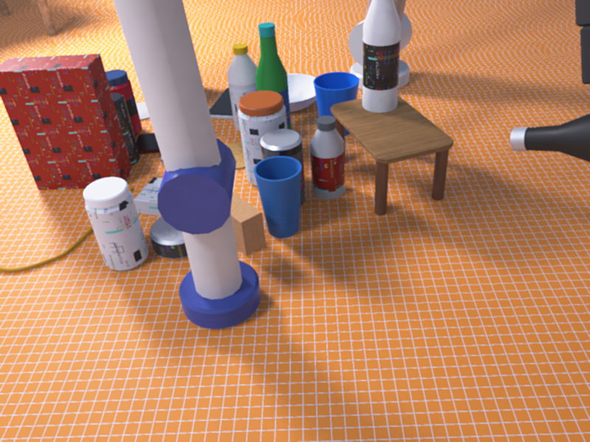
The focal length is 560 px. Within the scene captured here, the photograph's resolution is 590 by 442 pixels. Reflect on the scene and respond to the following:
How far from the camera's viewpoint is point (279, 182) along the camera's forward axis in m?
0.798

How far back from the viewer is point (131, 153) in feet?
3.508

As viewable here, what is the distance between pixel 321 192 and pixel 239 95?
0.311m

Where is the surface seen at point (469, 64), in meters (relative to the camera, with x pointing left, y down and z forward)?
(-0.429, -0.385, 1.378)

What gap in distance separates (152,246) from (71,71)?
30.9 centimetres

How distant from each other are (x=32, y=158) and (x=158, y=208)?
1.635 feet

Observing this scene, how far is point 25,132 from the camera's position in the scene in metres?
0.963

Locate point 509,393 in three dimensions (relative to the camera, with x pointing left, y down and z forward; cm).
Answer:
(-23.8, 19.2, 62.0)

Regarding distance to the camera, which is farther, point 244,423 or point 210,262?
point 210,262

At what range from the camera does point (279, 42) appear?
1.599 meters

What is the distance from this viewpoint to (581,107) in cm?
115.5

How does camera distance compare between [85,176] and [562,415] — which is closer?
[562,415]

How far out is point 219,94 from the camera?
1.330 m

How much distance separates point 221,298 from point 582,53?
50.2cm

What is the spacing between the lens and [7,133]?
1.235 metres

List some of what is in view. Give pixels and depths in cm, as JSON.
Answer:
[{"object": "bottle", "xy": [327, 160], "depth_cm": 90.2}, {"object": "box", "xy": [64, 119], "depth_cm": 94.4}]

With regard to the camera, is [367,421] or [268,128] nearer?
[367,421]

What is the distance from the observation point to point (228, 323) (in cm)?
72.0
